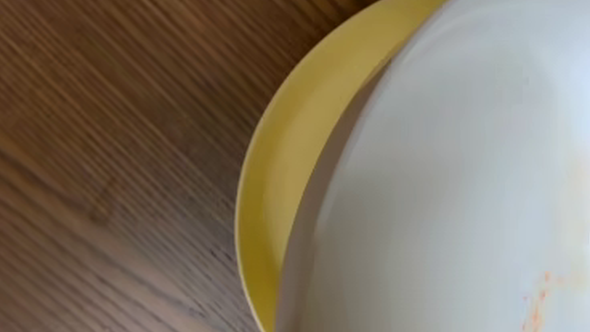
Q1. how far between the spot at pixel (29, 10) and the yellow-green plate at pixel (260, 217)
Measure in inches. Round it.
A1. 5

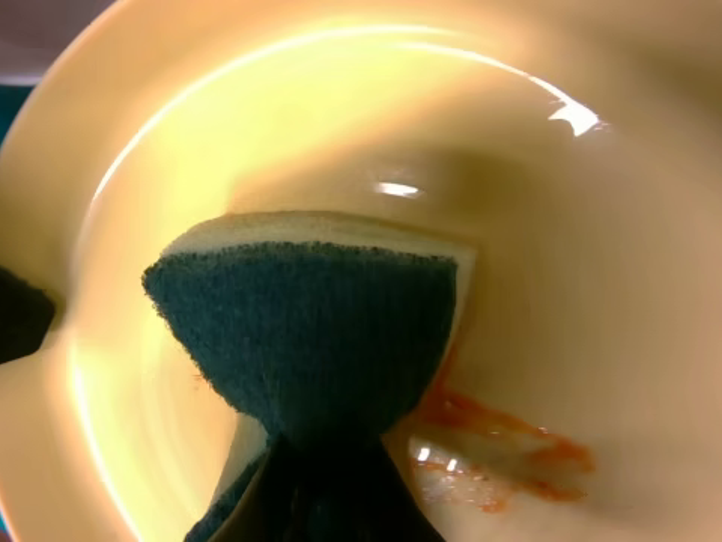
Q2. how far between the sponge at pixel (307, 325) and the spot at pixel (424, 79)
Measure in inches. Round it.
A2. 2

